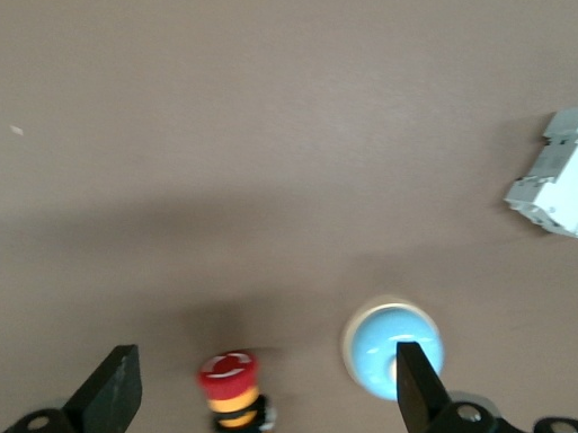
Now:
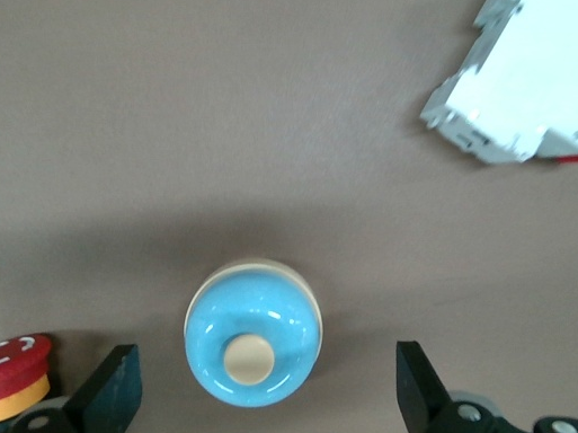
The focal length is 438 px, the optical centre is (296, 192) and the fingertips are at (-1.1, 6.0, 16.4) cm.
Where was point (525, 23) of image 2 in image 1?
out of view
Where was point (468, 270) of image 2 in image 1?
[535, 304]
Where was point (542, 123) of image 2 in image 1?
out of view
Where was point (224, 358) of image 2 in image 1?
[387, 369]
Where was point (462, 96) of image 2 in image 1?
[544, 198]
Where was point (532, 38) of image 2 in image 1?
out of view
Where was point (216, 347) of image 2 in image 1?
[380, 362]
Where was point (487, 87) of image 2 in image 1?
[561, 192]
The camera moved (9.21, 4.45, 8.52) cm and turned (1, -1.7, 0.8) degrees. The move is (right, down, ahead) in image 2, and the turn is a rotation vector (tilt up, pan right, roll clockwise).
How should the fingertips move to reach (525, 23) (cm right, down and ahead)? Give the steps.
Match in image 1: out of view, so can't triangulate
Depth ≈ 17.4 cm
Right of the camera = (x - centre x) * depth / focal length = (525 - 296) * 17.4 / 438 = 9.1 cm
Down from the camera = (y - centre y) * depth / focal length = (23 - 192) * 17.4 / 438 = -6.7 cm
From the fingertips = (right, down, depth) - fingertips = (9.1, -6.7, 17.4) - (-1.1, 6.0, 16.4) = (10.2, -12.7, 1.0) cm
Between the fingers? no
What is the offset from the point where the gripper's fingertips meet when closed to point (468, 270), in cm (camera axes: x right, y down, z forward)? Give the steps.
Match in image 1: (535, 304)
Lens distortion: small
With the camera's turn undone = (535, 304) rotated by (-1, 1.7, -0.8) degrees = (555, 311)
Shift in x = 555 - 468 = 87 px
Pixels from centre = 555 - 296 = 259 px
Depth = (focal length * move right - pixels from centre * move ahead) / shift = (438 * 9.21 - 259 * 8.52) / 87 = (4033.98 - 2206.68) / 87 = 1827.3 / 87 = 21.0 cm
Right of the camera = (x - centre x) * depth / focal length = (468 - 296) * 21.0 / 438 = 8.2 cm
Down from the camera = (y - centre y) * depth / focal length = (270 - 192) * 21.0 / 438 = 3.7 cm
From the fingertips = (right, down, depth) - fingertips = (8.2, 3.7, 21.0) - (-1.1, 6.0, 16.4) = (9.3, -2.3, 4.6) cm
Between the fingers? no
